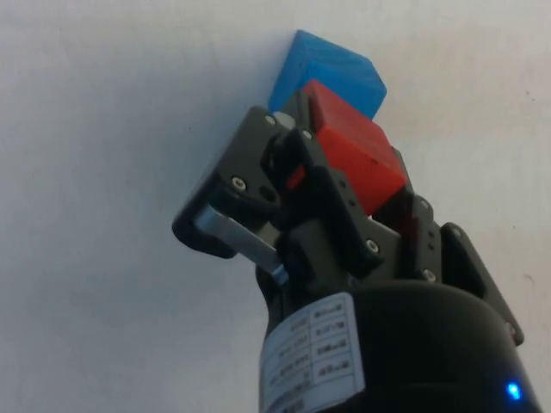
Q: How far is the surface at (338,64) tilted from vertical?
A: Roughly 1 degree
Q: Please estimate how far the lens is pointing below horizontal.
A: Roughly 55 degrees
